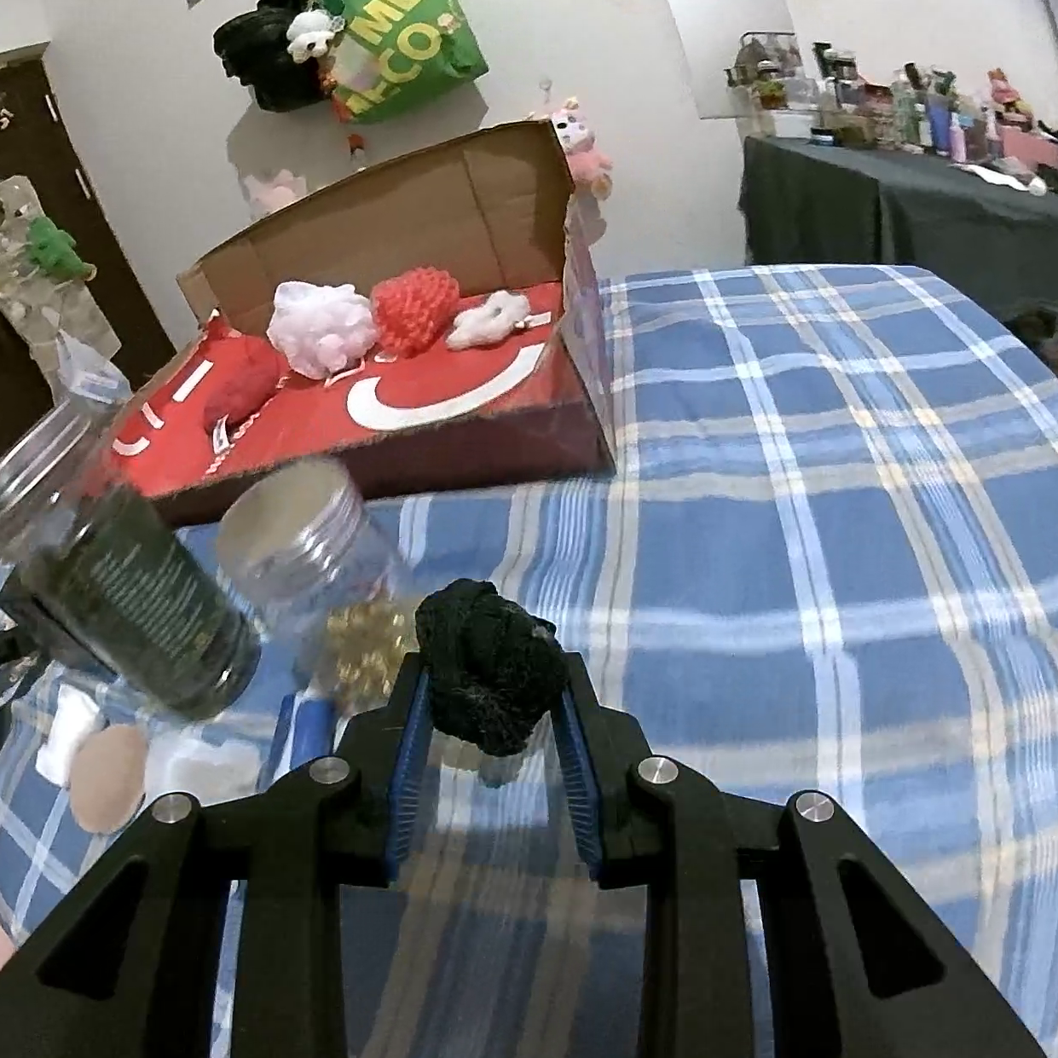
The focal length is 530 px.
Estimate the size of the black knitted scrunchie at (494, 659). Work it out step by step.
True size ≈ 3.2 cm
Edges: (437, 728), (519, 606)
Size in pixels = √((519 - 437)² + (728 - 606)²) = 147 px
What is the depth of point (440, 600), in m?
0.118
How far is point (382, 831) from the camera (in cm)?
6.7
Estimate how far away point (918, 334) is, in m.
0.209
